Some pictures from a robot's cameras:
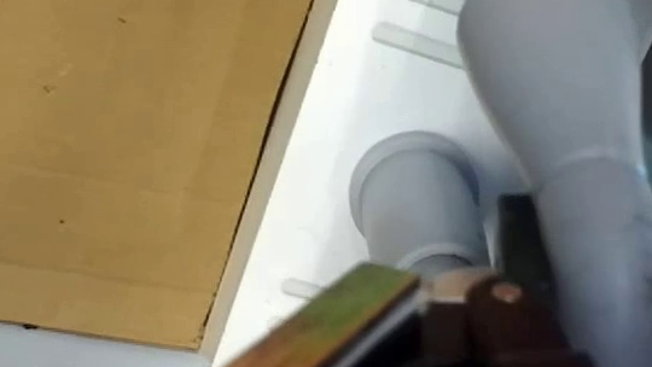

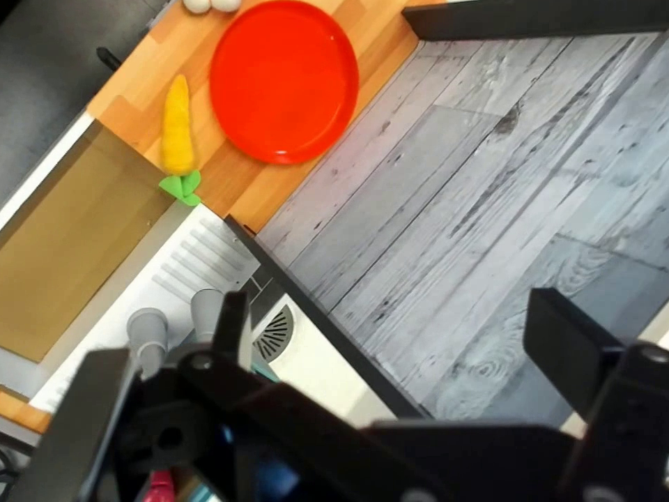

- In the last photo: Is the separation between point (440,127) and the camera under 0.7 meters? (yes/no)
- yes
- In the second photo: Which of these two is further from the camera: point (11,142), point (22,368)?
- point (11,142)
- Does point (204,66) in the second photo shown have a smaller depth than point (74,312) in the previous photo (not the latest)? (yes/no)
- no
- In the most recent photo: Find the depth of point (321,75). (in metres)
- 0.598 meters
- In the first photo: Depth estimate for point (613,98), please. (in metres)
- 0.162 meters
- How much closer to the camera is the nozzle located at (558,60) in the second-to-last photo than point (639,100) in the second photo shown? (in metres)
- 0.192 meters
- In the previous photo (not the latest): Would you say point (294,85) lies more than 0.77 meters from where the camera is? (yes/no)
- no
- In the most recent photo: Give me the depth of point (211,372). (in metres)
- 0.105 meters
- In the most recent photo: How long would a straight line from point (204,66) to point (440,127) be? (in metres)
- 0.265 meters
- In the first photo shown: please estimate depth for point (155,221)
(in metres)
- 0.466 meters
